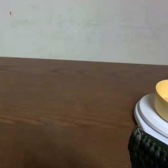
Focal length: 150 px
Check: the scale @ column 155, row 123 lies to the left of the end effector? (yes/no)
No.
